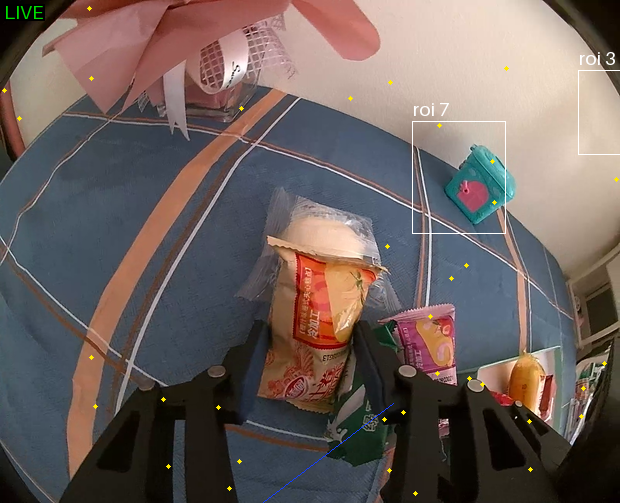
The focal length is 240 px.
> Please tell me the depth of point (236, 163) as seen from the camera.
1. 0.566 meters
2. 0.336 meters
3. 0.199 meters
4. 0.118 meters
3
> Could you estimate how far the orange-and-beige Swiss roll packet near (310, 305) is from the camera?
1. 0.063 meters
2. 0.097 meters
2
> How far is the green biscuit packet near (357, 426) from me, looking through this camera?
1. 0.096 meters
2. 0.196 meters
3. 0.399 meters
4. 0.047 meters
1
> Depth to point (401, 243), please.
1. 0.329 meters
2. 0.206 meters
2
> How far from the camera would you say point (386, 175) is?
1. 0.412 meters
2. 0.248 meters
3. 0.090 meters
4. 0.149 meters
2
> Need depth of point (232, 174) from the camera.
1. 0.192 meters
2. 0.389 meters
1
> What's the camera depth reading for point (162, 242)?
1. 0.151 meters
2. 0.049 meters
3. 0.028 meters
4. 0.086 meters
1
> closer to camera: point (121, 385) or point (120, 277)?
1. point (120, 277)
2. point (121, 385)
2
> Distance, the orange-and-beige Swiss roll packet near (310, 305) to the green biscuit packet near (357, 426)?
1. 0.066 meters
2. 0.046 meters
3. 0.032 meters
1
